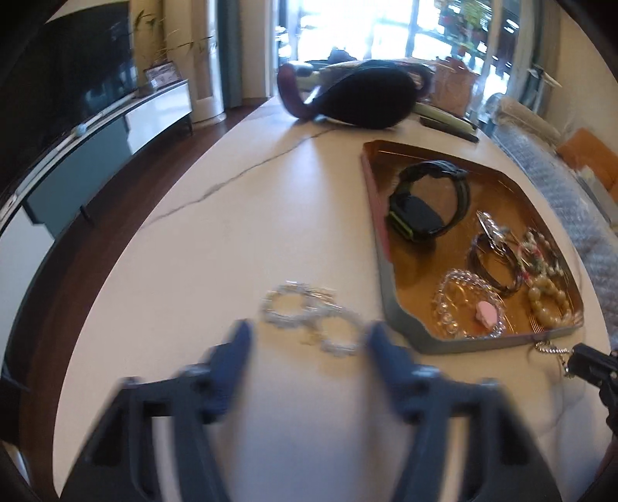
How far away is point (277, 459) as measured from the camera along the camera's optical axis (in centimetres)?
8.3

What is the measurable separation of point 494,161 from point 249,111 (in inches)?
71.64

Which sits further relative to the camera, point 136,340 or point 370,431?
point 136,340

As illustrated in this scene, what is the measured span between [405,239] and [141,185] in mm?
1217

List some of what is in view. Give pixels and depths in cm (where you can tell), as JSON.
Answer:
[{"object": "white bead bracelet", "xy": [309, 316]}, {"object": "marble table", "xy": [231, 231], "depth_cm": 17.3}, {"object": "copper tray", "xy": [415, 283], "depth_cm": 14.9}]

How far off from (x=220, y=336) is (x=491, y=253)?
228mm

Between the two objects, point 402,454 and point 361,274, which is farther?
point 361,274

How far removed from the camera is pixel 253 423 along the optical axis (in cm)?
9.4

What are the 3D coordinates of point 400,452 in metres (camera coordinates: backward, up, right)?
(-0.084, -0.097, 0.046)

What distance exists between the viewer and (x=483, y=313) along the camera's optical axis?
0.13 meters

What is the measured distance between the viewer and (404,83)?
239 mm

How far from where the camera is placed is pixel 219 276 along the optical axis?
147 millimetres

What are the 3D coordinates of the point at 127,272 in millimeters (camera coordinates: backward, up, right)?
(-144, -8, -141)

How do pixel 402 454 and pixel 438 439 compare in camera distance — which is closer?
pixel 438 439

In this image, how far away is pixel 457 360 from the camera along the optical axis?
11.5 centimetres

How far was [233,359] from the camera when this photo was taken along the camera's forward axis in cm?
8.8

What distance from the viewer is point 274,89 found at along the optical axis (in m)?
1.67

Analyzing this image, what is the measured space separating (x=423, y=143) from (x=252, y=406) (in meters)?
0.40
